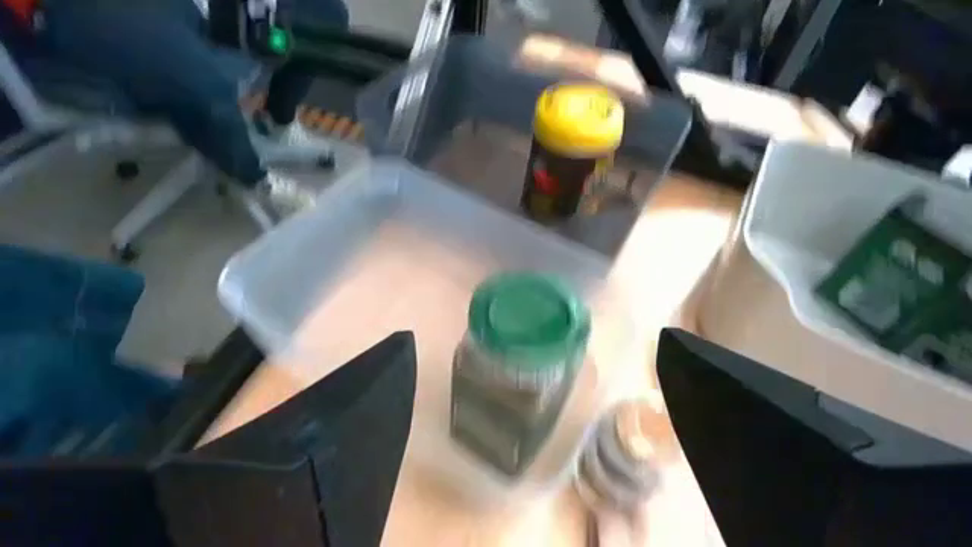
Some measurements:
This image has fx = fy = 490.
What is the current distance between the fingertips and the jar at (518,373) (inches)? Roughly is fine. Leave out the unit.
3

